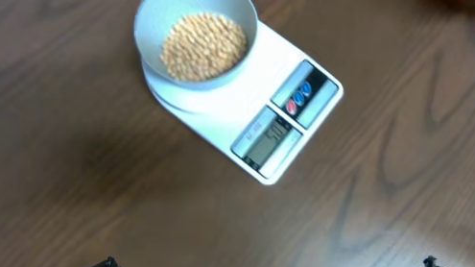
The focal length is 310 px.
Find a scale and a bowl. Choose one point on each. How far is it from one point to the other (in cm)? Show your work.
Scale: at (257, 116), depth ≈ 35.5 cm
Bowl: at (153, 23), depth ≈ 31.9 cm
Offset in the image plane ≈ 13.9 cm
Depth offset = 35.5 - 31.9 = 3.6 cm
Distance = √(offset in the image plane² + depth offset²) = √(13.9² + 3.6²) = 14.4 cm
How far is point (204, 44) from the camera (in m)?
0.34
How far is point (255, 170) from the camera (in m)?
0.35
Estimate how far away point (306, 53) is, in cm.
39.6
